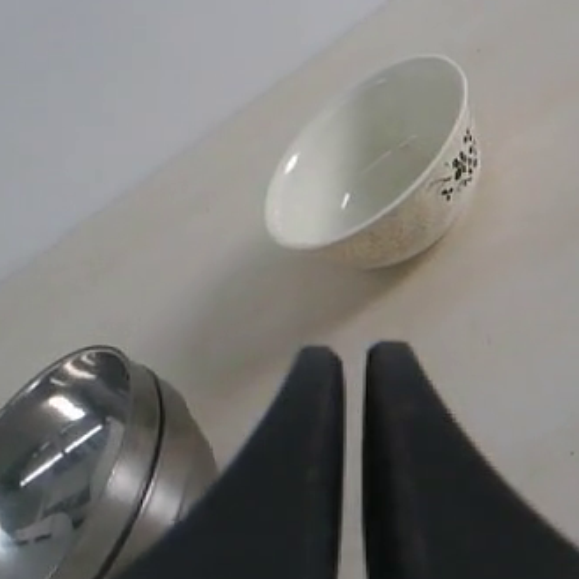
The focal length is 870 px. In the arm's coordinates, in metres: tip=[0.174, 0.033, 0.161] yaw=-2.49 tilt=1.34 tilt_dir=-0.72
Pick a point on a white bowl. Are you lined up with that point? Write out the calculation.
White bowl: pixel (375, 166)
Spot straight below the gripper: below the image
Offset right in the image ~ -0.109 m
Offset up in the image ~ 0.314 m
Image right, in the arm's axes = (cos(yaw), sin(yaw)) = (cos(-2.49), sin(-2.49)) = (-0.795, -0.606)
Image up, in the arm's axes = (-sin(yaw), cos(yaw)) = (0.606, -0.795)
Move = offset right * image right + offset up * image up = -0.109 * (-0.795, -0.606) + 0.314 * (0.606, -0.795) = (0.277, -0.184) m
Target = tip + move = (0.174, 0.033) + (0.277, -0.184) = (0.451, -0.151) m
Distance to move = sqrt(0.277**2 + (-0.184)**2) = 0.333 m
Lined up (within 0.02 m)? 0.333 >= 0.02, so no
